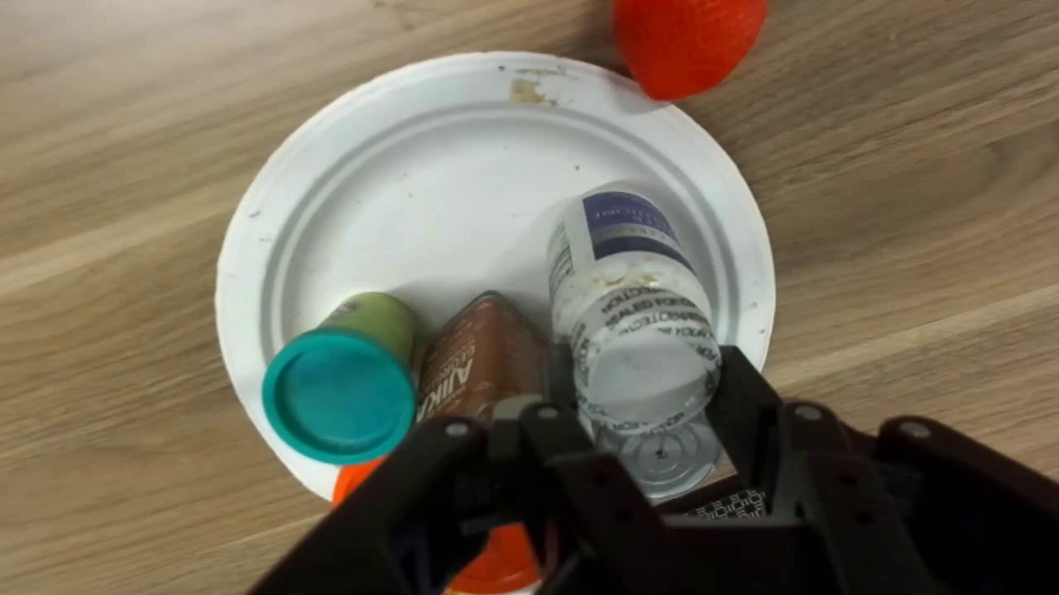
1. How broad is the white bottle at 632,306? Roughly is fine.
Looks like 44 millimeters.
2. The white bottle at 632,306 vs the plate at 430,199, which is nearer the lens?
The white bottle, by the look of it.
